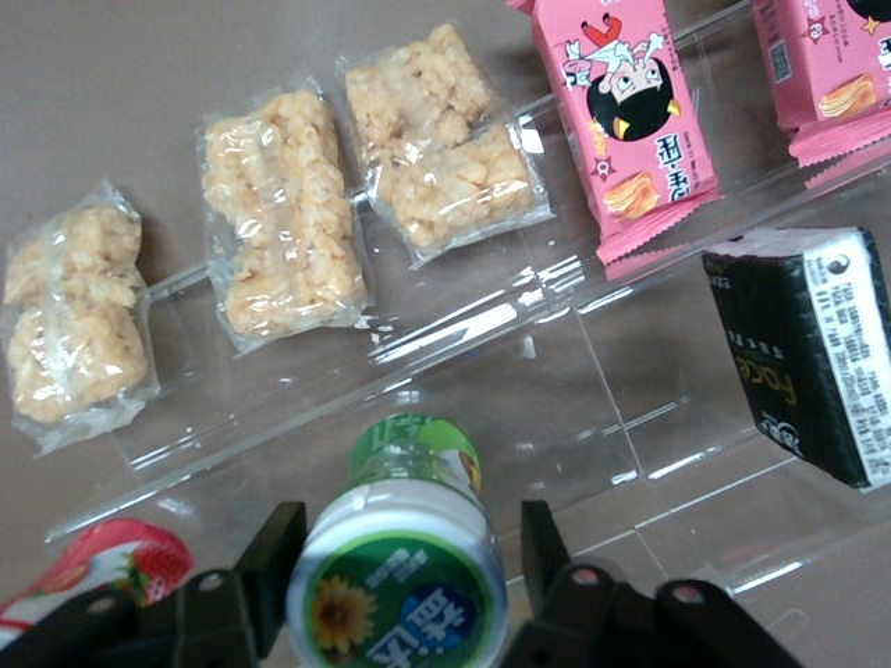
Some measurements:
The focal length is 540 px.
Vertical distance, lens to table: 287 mm.
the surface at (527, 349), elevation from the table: 0 mm.
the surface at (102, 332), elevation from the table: 54 mm.
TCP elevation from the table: 141 mm.
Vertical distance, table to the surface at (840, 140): 56 mm.
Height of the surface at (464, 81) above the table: 35 mm.
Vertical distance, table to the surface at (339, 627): 172 mm.
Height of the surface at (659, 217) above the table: 52 mm.
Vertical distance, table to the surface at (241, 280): 44 mm.
